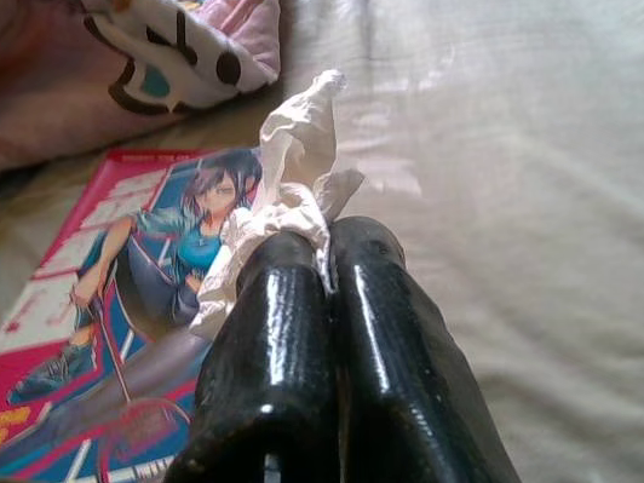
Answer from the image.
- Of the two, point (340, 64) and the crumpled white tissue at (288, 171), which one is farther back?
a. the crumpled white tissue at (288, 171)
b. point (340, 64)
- b
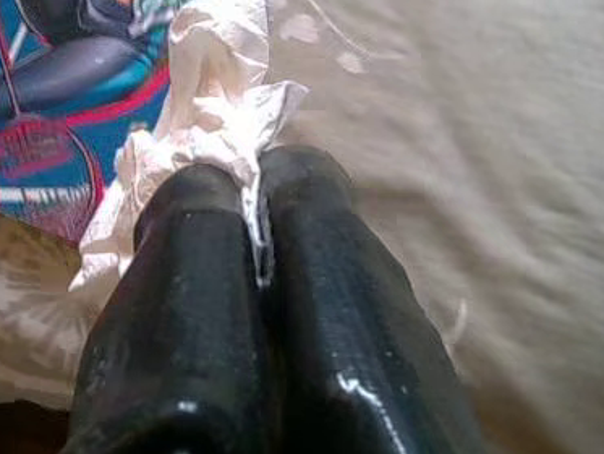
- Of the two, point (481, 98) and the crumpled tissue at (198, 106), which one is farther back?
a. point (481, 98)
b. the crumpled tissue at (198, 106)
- a
